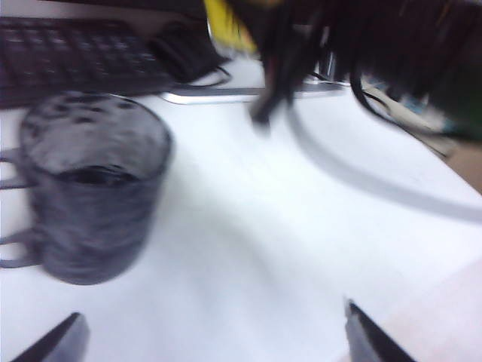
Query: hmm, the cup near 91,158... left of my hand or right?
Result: left
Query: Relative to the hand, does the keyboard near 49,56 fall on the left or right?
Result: left
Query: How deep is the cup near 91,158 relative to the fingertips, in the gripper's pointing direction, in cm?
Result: around 10.5 centimetres
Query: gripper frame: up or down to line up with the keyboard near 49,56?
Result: up
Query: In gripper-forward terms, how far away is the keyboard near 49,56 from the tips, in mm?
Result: around 279 millimetres
